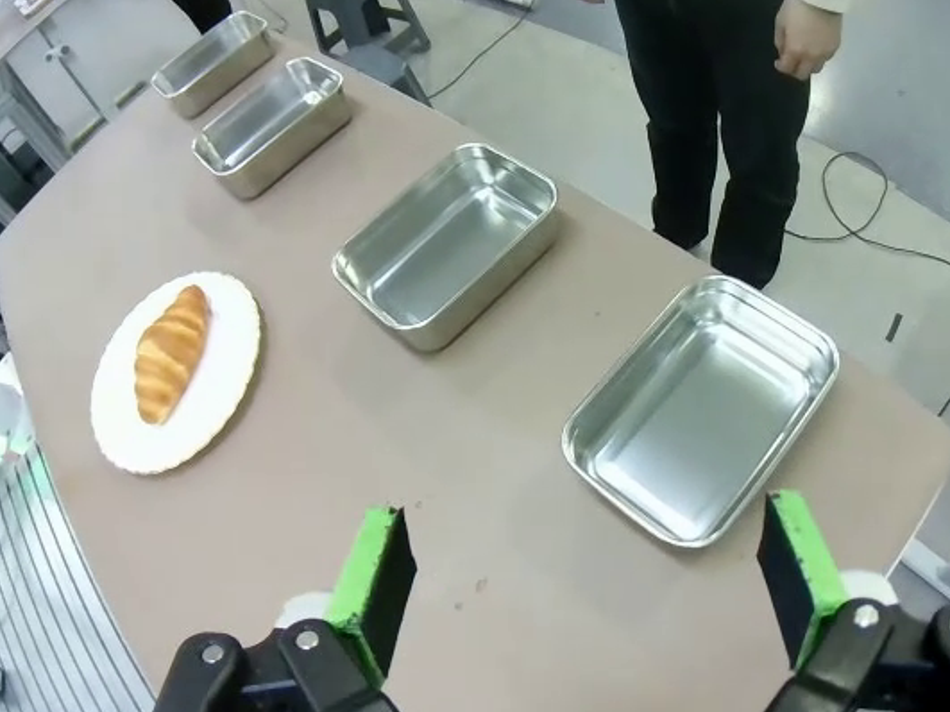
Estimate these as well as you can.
Which side should I shove the white plate @ column 144, row 449 from, left or right, so it slides out of the frame across the closer side edge?
Answer: right
If you covered the left half of this photo with your hand, would most of the white plate @ column 144, row 449 still be visible?
Answer: no
